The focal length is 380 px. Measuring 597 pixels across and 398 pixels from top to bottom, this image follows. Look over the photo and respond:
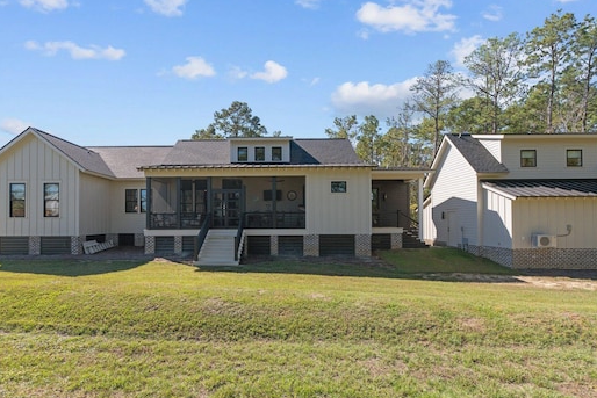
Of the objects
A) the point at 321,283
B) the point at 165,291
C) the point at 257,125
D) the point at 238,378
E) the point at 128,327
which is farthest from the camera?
the point at 257,125

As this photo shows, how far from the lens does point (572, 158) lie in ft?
61.1

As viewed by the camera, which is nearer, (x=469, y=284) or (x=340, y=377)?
(x=340, y=377)

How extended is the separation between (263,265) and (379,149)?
31055 mm

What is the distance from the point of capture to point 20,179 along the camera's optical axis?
16684 mm

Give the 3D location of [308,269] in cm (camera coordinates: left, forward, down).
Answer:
(-34, 1344, 255)

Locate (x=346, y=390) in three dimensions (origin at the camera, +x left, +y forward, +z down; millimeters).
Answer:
(-557, 4340, 2239)

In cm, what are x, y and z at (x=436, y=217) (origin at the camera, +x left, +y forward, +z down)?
(-836, 2356, 117)

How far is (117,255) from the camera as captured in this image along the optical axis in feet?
52.3

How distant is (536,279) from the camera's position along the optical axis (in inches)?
526

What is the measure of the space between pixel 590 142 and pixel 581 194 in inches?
176

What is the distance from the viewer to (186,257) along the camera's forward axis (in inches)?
627

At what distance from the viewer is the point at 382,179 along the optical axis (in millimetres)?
20560

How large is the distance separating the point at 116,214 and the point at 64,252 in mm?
3653

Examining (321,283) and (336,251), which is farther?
(336,251)

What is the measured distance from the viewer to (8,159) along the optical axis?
54.8 feet

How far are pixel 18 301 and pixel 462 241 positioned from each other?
18.7m

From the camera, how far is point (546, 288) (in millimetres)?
11527

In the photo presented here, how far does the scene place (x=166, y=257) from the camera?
15.8 m

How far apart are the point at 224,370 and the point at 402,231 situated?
15.6 m

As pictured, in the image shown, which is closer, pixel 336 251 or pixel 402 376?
pixel 402 376

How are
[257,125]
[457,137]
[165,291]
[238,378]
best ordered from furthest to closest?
[257,125] > [457,137] > [165,291] > [238,378]

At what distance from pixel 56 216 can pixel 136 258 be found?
192 inches
